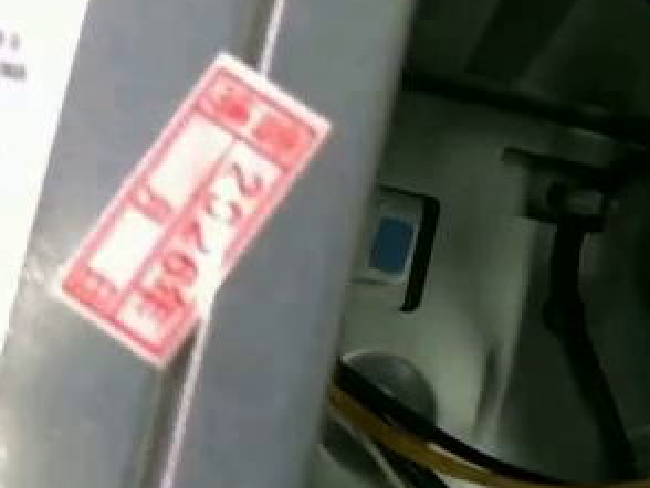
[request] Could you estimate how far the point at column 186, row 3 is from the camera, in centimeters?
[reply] 4.6 centimeters
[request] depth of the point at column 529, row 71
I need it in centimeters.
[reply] 18.2 centimeters
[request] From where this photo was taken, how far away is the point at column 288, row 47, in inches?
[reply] 1.8 inches
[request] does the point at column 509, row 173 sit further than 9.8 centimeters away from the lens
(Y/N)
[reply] Y
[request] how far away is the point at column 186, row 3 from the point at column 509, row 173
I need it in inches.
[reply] 6.5 inches
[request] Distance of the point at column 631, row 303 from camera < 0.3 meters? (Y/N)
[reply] Y
